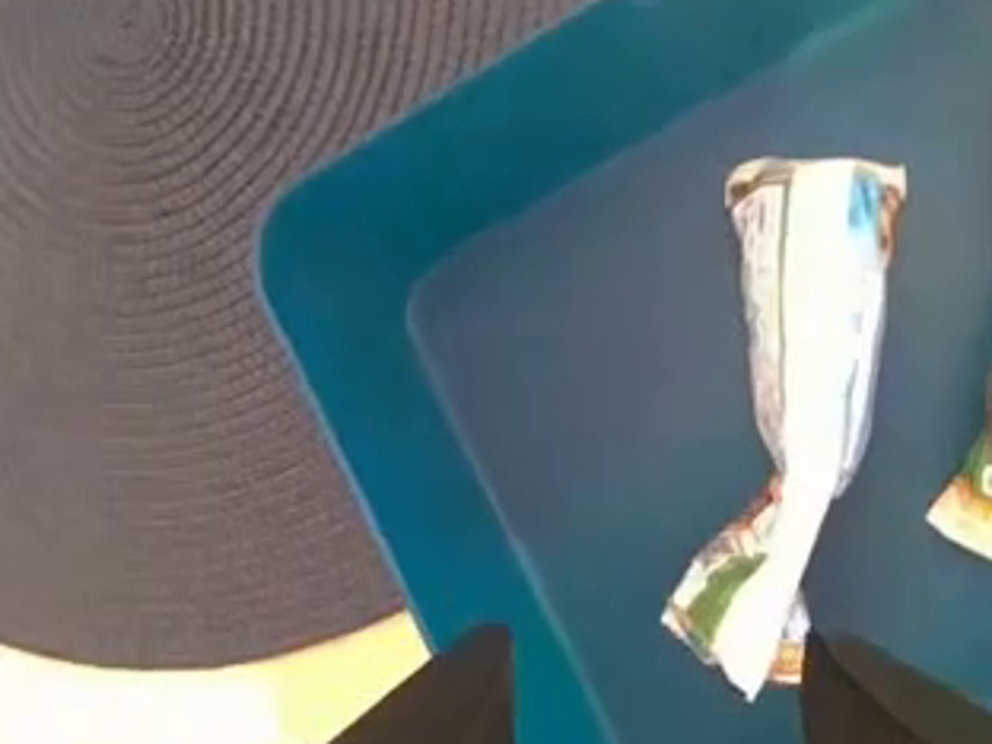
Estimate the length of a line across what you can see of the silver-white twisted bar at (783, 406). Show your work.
Actual size ≈ 12.6 cm
Opposite edges: (742, 694), (820, 159)
Apparent size = √((820 − 742)² + (694 − 159)²) = 541 px
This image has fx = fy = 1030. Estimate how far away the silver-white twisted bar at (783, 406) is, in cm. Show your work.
Depth = focal length × actual size / apparent size = 1030 × 12.6 / 541 = 24.0 cm
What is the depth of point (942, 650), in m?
0.249
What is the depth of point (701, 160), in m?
0.262
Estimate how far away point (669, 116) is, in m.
0.261
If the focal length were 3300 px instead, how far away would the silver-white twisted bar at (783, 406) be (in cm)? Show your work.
Depth = focal length × actual size / apparent size = 3300 × 12.6 / 541 = 76.9 cm
